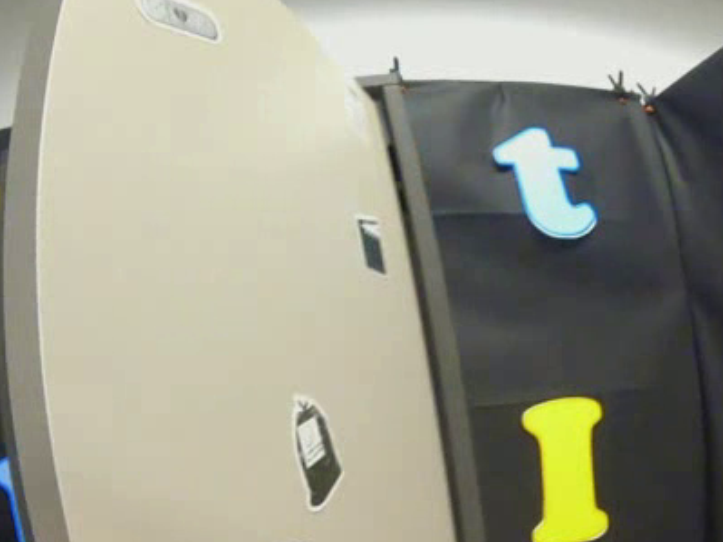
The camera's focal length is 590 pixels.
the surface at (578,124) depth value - 110.8 cm.
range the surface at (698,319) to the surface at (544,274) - 32.6 cm.
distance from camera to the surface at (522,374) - 97.0 cm.
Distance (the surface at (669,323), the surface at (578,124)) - 47.7 cm.
